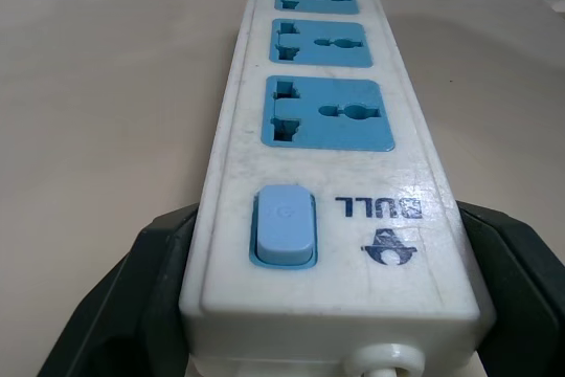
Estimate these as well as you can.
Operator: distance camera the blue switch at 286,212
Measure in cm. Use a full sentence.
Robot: Along the camera's viewing axis, the blue switch at 286,212 is 8cm out.
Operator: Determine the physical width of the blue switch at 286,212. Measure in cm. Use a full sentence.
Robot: The estimated width of the blue switch at 286,212 is 1cm.
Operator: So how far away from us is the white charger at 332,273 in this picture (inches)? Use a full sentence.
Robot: The white charger at 332,273 lies at roughly 3in from the camera.
